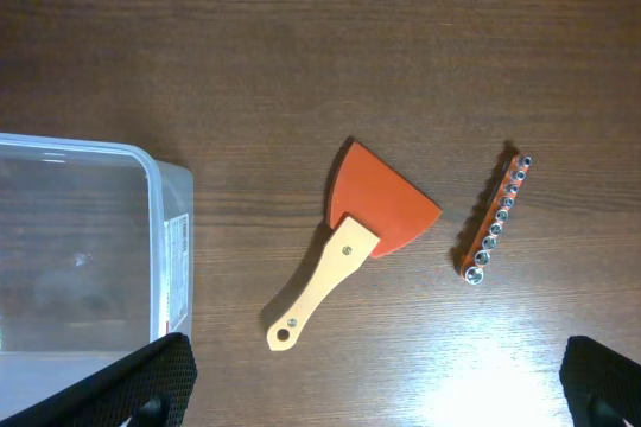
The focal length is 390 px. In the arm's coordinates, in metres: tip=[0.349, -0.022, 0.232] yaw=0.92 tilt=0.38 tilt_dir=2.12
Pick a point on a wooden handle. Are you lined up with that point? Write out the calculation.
Wooden handle: at (351, 242)
Spot straight below the gripper: (335, 234)
Gap right in the picture: about 0.013 m
Gap up in the picture: about -0.007 m
Picture right, in the arm's axes = (cos(yaw), sin(yaw)) = (cos(0.92), sin(0.92)) = (0.606, 0.796)
Picture up, in the arm's axes = (-sin(yaw), cos(yaw)) = (-0.796, 0.606)
Move = gap right * picture right + gap up * picture up = 0.013 * (0.606, 0.796) + (-0.007) * (-0.796, 0.606) = (0.013, 0.006) m
Goal = tip + move = (0.349, -0.022) + (0.013, 0.006) = (0.362, -0.016) m
Distance to move = sqrt(0.013^2 + 0.006^2) = 0.014 m
Lined up (within 0.02 m)? 0.014 < 0.02, so yes
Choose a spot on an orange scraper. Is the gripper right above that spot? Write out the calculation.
Orange scraper: at (381, 212)
Spot straight below the gripper: (335, 234)
Gap right in the picture: about 0.039 m
Gap up in the picture: about 0.017 m
Picture right, in the arm's axes = (cos(yaw), sin(yaw)) = (cos(0.92), sin(0.92)) = (0.606, 0.796)
Picture up, in the arm's axes = (-sin(yaw), cos(yaw)) = (-0.796, 0.606)
Move = gap right * picture right + gap up * picture up = 0.039 * (0.606, 0.796) + 0.017 * (-0.796, 0.606) = (0.010, 0.041) m
Goal = tip + move = (0.349, -0.022) + (0.010, 0.041) = (0.359, 0.019) m
Distance to move = sqrt(0.010^2 + 0.041^2) = 0.042 m
Lined up (within 0.02 m)? 0.042 >= 0.02, so no
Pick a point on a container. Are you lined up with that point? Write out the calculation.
Container: at (96, 202)
Spot straight below the gripper: (335, 234)
Gap right in the picture: about -0.191 m
Gap up in the picture: about 0.025 m
Picture right, in the arm's axes = (cos(yaw), sin(yaw)) = (cos(0.92), sin(0.92)) = (0.606, 0.796)
Picture up, in the arm's axes = (-sin(yaw), cos(yaw)) = (-0.796, 0.606)
Move = gap right * picture right + gap up * picture up = -0.191 * (0.606, 0.796) + 0.025 * (-0.796, 0.606) = (-0.136, -0.137) m
Goal = tip + move = (0.349, -0.022) + (-0.136, -0.137) = (0.213, -0.159) m
Distance to move = sqrt((-0.136)^2 + (-0.137)^2) = 0.193 m
Lined up (within 0.02 m)? 0.193 >= 0.02, so no
